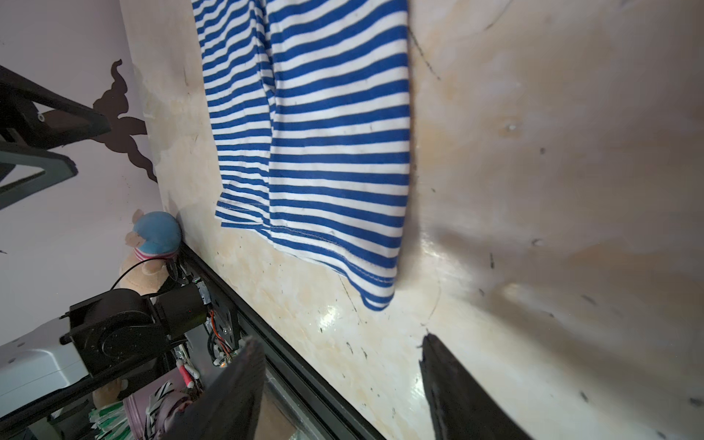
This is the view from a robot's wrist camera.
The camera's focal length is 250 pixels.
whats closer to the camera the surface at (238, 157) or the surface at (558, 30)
the surface at (558, 30)

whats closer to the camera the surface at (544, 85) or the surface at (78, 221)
the surface at (544, 85)

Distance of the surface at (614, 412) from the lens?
8.3 centimetres

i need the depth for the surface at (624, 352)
7.9 centimetres

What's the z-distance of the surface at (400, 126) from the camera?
11.1 centimetres

